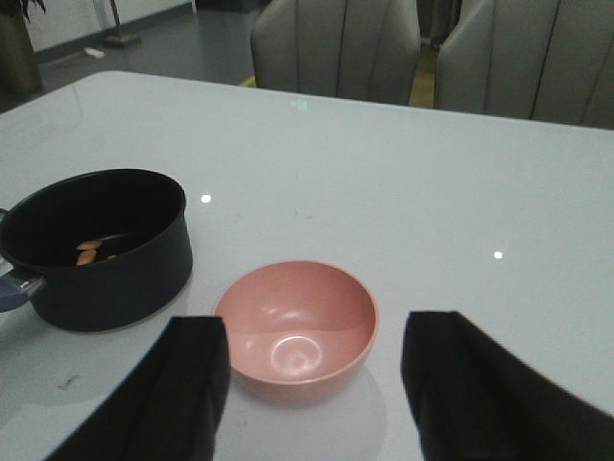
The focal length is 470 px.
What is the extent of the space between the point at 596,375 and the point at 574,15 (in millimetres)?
1006

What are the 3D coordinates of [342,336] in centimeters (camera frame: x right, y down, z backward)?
(3.4, 10.3, -41.5)

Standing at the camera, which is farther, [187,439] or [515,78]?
[515,78]

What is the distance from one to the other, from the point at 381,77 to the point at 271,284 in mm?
1012

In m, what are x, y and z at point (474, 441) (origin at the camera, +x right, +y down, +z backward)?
(0.028, 0.037, -0.079)

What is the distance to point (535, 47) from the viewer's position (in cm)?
115.4

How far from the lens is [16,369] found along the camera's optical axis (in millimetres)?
413

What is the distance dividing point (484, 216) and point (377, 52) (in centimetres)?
83.5

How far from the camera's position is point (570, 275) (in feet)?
1.64

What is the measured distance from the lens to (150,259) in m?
0.42

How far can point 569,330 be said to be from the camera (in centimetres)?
43.7

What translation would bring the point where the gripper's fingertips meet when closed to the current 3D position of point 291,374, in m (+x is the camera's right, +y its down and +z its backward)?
(-0.013, 0.096, -0.276)

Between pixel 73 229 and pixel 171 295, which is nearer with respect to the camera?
pixel 171 295

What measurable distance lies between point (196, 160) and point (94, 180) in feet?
0.74

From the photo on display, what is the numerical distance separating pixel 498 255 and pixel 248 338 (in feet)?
0.97

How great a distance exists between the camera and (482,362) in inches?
3.53

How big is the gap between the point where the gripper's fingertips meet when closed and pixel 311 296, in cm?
32.1

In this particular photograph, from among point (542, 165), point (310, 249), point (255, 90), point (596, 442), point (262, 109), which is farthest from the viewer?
point (255, 90)

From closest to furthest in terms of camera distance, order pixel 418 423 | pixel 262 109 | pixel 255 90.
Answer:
pixel 418 423 < pixel 262 109 < pixel 255 90

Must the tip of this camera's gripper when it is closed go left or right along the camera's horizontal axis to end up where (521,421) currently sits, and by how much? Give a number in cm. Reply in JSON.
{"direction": "right", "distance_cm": 3.1}

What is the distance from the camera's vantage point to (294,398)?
1.113 ft

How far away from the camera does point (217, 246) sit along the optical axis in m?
0.55

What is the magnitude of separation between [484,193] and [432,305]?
240mm

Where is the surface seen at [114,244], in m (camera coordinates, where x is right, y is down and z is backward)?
(-0.219, 0.029, -0.550)

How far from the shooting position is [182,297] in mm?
479

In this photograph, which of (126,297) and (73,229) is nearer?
(126,297)

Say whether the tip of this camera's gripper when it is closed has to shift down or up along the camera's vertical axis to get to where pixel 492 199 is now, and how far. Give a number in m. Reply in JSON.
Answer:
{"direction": "up", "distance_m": 0.059}
